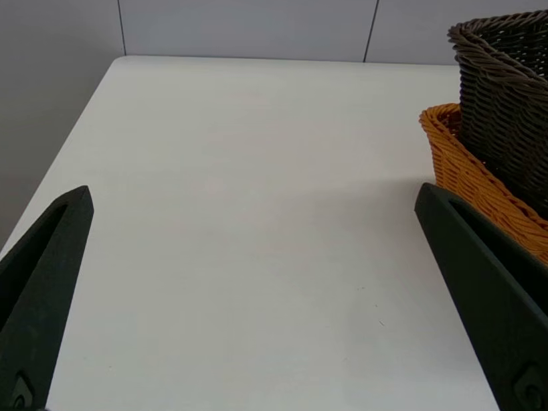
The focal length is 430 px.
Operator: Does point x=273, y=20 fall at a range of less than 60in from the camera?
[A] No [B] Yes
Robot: B
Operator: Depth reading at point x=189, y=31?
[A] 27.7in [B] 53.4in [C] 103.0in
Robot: A
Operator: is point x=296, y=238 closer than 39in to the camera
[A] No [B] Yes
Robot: B
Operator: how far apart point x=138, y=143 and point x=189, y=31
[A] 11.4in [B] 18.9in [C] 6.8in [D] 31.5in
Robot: A
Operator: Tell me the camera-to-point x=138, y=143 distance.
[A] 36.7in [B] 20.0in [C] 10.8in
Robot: B
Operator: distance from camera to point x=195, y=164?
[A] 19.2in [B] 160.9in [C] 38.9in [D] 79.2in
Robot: A
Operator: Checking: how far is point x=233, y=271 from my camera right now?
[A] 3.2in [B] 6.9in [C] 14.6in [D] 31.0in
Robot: C
